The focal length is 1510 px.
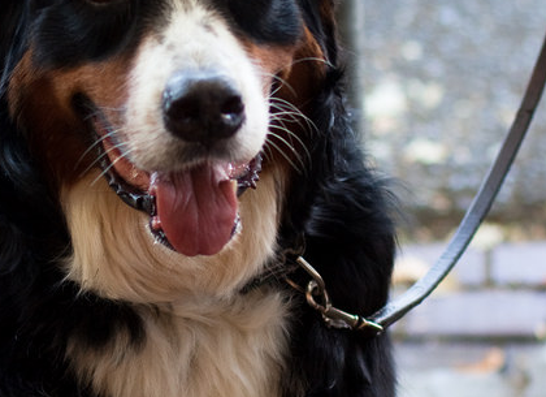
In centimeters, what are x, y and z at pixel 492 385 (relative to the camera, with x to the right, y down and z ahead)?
(49, 42, 342)

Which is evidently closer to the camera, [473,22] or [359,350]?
[359,350]

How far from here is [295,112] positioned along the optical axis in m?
2.11

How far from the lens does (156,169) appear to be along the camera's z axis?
6.51 feet

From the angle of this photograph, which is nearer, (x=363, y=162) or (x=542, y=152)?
(x=363, y=162)

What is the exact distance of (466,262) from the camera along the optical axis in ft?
12.7

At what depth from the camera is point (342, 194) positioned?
2.19m

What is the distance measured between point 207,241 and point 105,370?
9.5 inches

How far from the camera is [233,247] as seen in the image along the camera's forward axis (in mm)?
2088

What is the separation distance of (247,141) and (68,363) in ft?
1.33

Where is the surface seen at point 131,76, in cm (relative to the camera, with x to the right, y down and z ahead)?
(-19, -16, 199)

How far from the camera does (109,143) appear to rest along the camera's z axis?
2018mm

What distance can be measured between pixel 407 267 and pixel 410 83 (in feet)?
3.00

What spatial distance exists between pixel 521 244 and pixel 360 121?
143cm

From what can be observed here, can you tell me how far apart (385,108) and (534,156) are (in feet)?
1.53

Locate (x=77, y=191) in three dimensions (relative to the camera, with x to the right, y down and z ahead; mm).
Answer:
(-269, -9, 2072)

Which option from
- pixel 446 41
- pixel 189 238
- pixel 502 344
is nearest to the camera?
pixel 189 238

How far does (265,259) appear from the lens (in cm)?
212

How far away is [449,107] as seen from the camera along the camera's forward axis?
14.5 feet

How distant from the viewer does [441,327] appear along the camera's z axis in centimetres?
361

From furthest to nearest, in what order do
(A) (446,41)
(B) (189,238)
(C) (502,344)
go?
(A) (446,41) > (C) (502,344) > (B) (189,238)

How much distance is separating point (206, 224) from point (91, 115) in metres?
0.22
